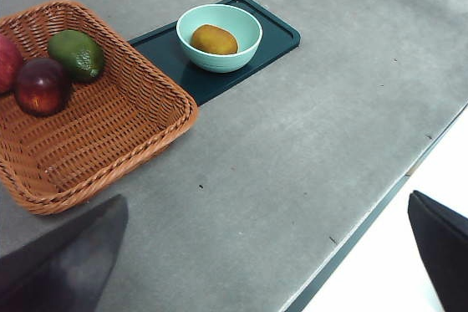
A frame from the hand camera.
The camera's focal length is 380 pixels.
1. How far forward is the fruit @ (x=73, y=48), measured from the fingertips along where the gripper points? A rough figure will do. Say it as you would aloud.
Three hundred sixty-two millimetres
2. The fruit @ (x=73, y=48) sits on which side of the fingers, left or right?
Left
